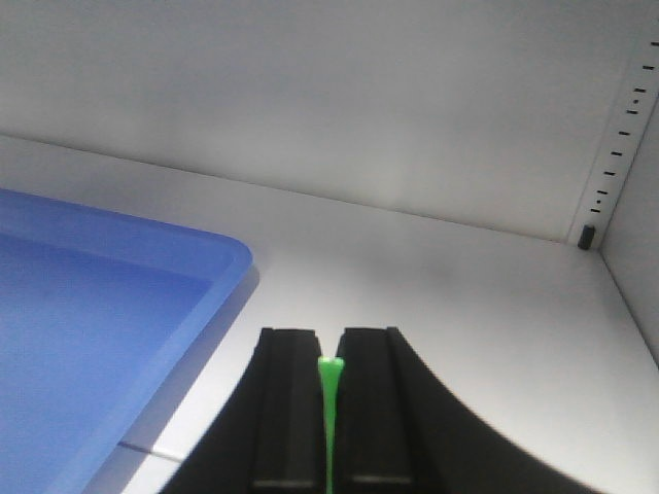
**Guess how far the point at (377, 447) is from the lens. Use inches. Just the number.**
3.2

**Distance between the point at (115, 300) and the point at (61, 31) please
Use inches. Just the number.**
14.3

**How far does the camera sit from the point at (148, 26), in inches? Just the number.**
20.9

